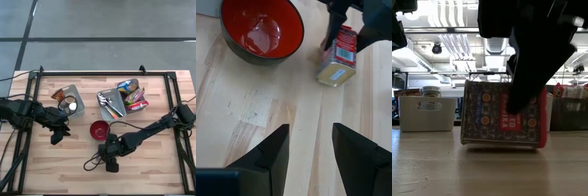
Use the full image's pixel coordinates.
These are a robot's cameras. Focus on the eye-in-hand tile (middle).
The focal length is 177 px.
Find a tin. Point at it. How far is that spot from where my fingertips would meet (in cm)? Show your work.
Where the fingertips would meet: at (311, 130), depth ~ 11.0 cm
Tin: at (339, 54), depth ~ 27.1 cm
Forward = object depth - fingertip depth = 27.1 - 11.0 = 16.1 cm
Right of the fingertips ~ 5.7 cm
Down from the fingertips ~ -8.8 cm
Total distance = sqrt(forward**2 + right**2 + down**2) = sqrt(16.1**2 + 5.7**2 + (-8.8)**2) = 19.2 cm
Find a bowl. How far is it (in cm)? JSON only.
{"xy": [262, 27], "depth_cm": 27.0}
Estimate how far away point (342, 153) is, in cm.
8.9
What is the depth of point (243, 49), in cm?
21.1
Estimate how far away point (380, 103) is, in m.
0.376
